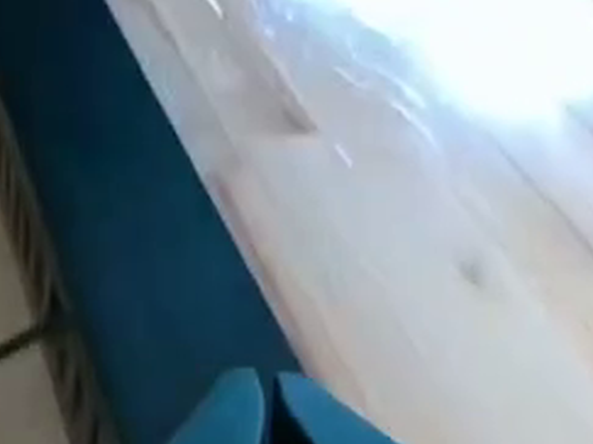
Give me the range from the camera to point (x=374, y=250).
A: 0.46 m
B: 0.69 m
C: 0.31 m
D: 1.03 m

C

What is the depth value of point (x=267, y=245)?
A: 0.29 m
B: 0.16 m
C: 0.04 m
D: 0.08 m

A

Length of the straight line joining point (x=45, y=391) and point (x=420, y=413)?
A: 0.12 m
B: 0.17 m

A

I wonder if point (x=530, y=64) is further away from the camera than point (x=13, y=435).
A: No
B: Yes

B

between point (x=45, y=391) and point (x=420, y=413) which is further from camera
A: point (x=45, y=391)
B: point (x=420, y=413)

B

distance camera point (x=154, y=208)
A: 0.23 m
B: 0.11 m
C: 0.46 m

A

